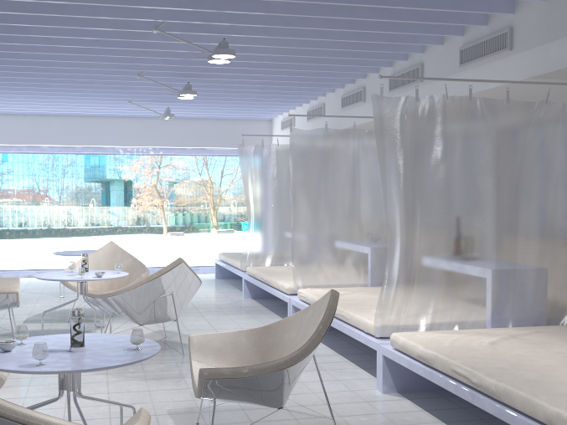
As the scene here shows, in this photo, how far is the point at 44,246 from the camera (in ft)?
41.8

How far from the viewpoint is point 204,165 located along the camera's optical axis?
1341 cm

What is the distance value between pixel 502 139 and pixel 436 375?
1.72 metres

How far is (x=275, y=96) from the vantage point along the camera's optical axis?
30.6 ft

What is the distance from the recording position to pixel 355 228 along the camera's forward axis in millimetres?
6978

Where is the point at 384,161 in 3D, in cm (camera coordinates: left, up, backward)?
(-64, 32, -470)

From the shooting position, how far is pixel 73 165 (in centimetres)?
1284

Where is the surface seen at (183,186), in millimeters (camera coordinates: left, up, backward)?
(1794, 473, -13324)

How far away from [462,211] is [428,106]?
703mm

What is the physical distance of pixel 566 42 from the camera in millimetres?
4518

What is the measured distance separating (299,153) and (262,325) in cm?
168

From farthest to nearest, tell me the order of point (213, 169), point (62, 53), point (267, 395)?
1. point (213, 169)
2. point (62, 53)
3. point (267, 395)

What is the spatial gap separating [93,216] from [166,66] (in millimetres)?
6260

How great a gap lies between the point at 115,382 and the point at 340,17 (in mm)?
2892

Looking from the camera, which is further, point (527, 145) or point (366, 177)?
point (366, 177)

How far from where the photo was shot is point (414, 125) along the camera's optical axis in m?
4.71

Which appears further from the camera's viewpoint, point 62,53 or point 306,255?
point 306,255

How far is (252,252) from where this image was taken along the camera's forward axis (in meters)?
8.95

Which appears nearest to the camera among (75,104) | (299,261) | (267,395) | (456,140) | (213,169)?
(267,395)

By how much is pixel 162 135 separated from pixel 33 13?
6.49m

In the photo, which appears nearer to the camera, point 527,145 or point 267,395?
point 267,395

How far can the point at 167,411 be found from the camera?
420cm

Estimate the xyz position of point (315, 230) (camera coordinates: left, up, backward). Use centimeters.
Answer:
(-29, -17, -687)
